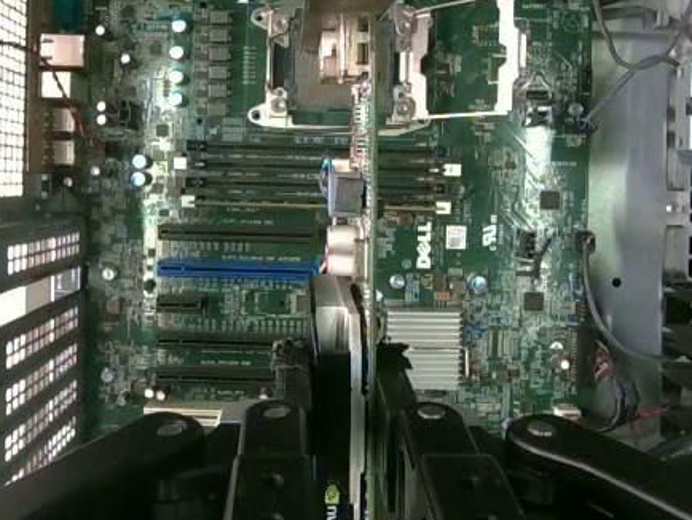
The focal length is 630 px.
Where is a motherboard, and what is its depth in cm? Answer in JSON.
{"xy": [216, 145], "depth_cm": 35.4}
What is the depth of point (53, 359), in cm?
31.5
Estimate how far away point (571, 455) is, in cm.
9.4
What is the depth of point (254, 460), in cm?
9.0
